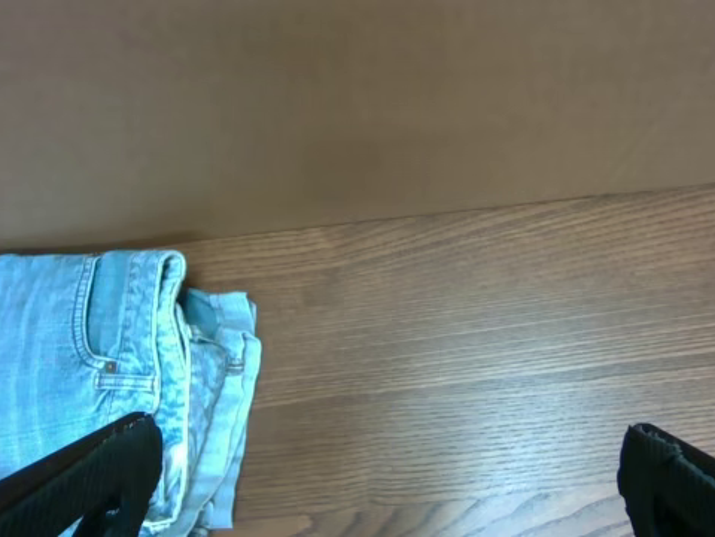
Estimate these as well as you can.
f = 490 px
(1) Please estimate how far the denim near <75, 342> lies ahead of the gripper tips along its pointing axis.
Solution: 25.9cm.
(2) Which way is the denim near <75, 342> from the fingertips, left or right, and how far?
Solution: 26.3cm left.
